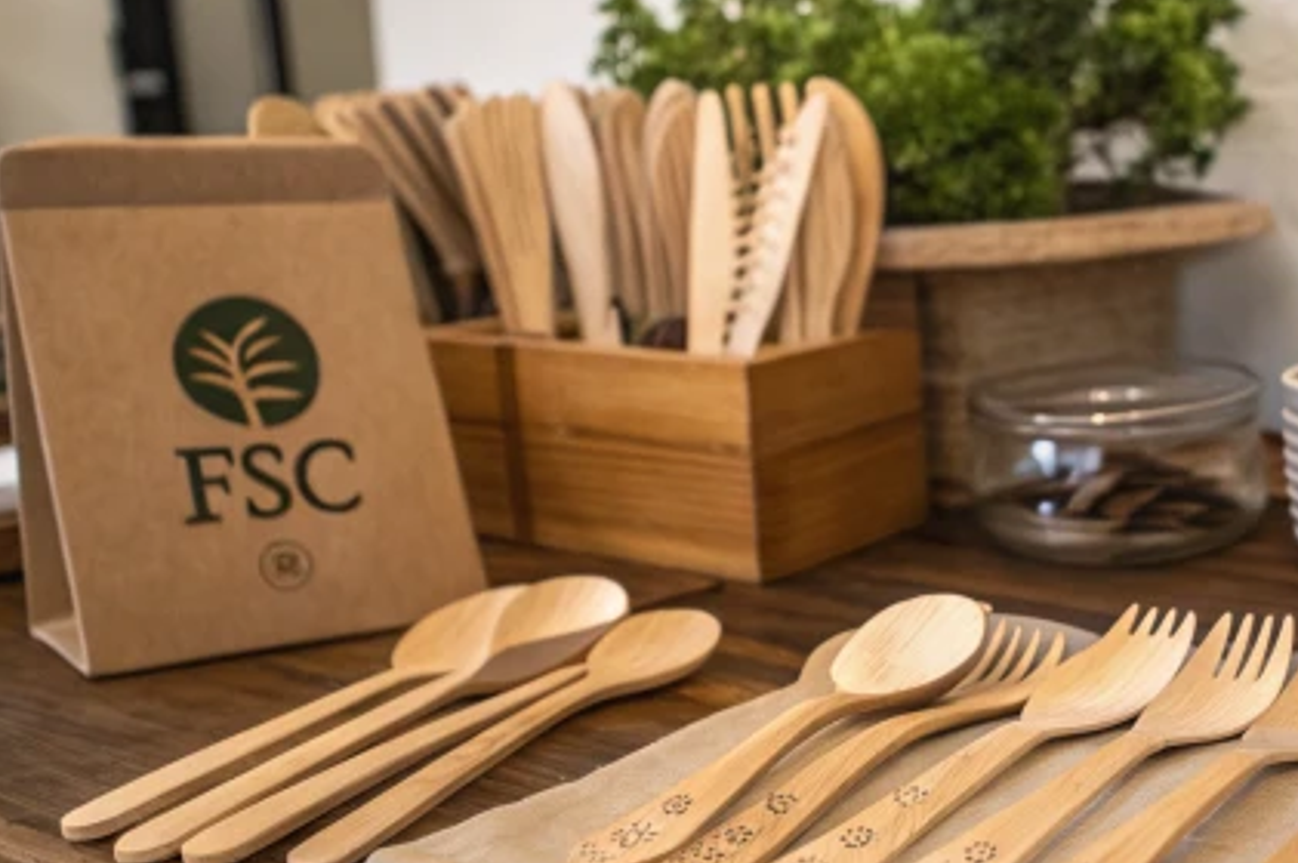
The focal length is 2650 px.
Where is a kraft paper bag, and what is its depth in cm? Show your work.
Position in the image: (220, 405)
Edges: (140, 146), (294, 639)
Apparent span = √((294 - 140)² + (639 - 146)²) = 516 px
Actual span ≈ 16.5 cm
Distance = focal length × actual span / apparent span = 2650 × 16.5 / 516 = 84.7 cm
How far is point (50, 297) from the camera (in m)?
0.822
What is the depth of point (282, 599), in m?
0.846
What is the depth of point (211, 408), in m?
0.847
